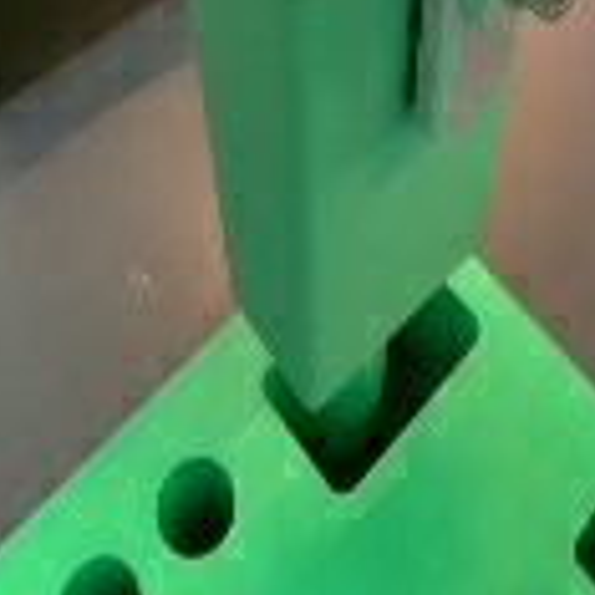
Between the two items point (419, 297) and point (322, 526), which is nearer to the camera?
point (419, 297)

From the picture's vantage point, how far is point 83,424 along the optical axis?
295mm

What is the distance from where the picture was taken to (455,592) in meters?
0.216

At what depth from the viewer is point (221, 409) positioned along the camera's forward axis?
24.0 cm

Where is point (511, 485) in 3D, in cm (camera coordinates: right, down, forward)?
(6.1, 4.0, 22.7)

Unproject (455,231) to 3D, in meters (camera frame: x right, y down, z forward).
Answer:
(0.039, -0.012, 0.195)

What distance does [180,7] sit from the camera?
37.9cm

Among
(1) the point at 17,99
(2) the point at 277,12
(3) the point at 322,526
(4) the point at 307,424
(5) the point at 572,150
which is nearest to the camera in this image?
(2) the point at 277,12

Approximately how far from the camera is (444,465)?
230mm

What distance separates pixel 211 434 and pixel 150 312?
8.6cm

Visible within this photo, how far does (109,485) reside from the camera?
232 millimetres

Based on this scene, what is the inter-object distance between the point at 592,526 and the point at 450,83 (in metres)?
0.152

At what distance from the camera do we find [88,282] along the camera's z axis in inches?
12.56

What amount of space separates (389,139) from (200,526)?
0.460 feet

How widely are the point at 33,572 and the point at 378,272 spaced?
0.116 metres

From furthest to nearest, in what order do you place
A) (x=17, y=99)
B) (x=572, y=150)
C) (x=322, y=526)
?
(x=17, y=99) → (x=572, y=150) → (x=322, y=526)

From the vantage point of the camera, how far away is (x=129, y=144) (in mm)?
346

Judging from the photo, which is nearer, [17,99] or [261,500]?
[261,500]

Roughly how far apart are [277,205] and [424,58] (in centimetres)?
3.7

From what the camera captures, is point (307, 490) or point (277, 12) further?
point (307, 490)

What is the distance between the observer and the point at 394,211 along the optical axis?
0.546 ft

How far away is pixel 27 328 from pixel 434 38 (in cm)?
22.7

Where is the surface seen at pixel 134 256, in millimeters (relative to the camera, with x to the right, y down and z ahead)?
(-64, -13, 323)
